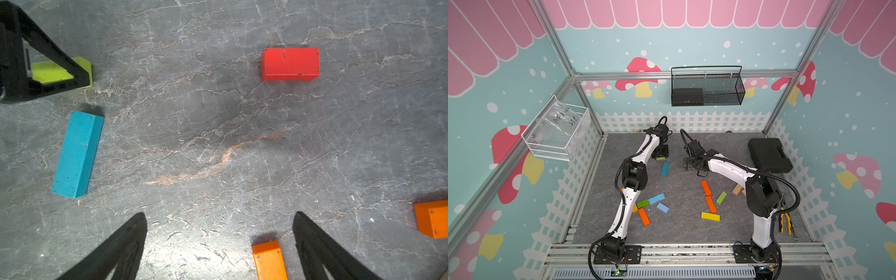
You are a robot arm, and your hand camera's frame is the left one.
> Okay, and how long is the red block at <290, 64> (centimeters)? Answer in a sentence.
The true length of the red block at <290, 64>, not its pixel size, is 6.4cm.
